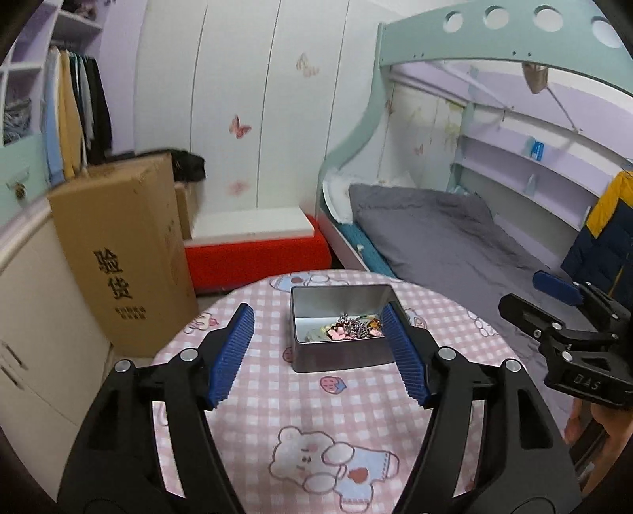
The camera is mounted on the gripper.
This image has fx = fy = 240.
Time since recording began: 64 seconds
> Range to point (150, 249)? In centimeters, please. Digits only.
64.3
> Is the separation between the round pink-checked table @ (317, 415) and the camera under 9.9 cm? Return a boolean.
false
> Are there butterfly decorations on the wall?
Yes, there are a few butterflies on the white wall.
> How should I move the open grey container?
Keep it level and grip it by its sides so the small items inside don't spill.
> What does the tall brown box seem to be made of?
Corrugated cardboard.
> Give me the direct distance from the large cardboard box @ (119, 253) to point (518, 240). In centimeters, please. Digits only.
211.9
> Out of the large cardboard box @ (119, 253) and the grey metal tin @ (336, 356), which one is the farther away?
large cardboard box
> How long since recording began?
Recording began 64 seconds ago.
